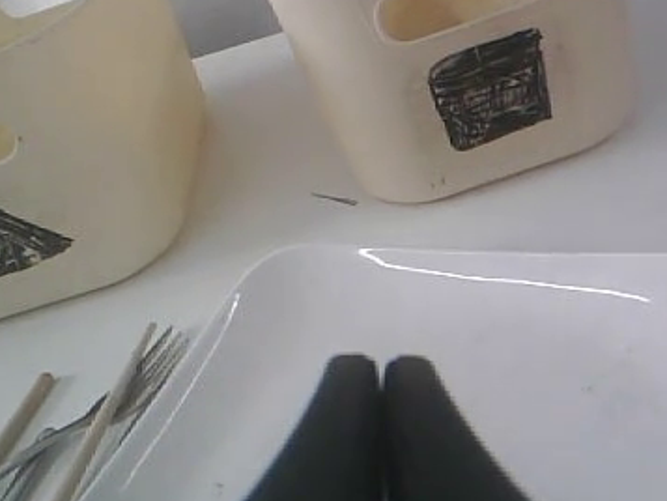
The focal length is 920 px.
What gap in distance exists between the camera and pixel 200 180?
51.9 centimetres

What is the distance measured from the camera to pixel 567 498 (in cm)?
27.3

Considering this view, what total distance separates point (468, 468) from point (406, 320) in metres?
0.270

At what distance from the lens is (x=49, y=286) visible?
1.494 ft

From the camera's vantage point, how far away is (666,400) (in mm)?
287

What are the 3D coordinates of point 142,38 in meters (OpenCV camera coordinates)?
(-0.098, -0.109, 0.472)

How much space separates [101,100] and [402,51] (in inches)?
5.77

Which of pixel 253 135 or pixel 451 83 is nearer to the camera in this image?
pixel 451 83

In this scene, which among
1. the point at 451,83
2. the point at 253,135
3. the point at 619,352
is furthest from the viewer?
the point at 253,135

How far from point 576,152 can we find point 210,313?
178 mm

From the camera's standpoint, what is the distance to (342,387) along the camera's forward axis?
4.20 inches

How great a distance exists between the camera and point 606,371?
0.304m

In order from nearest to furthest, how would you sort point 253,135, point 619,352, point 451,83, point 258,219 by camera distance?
point 619,352 < point 451,83 < point 258,219 < point 253,135

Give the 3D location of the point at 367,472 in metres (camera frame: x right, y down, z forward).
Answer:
(0.003, 0.021, 0.090)

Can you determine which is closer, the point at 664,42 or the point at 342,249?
the point at 342,249

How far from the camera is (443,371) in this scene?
32.9 cm

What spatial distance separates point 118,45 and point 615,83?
230 millimetres

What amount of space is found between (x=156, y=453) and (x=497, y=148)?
18.6 centimetres

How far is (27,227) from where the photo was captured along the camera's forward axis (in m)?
0.430

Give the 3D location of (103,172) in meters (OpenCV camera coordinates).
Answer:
(-0.106, -0.036, 0.428)

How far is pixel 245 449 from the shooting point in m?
0.332

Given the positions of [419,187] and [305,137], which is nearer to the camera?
[419,187]

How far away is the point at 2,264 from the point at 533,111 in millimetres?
255
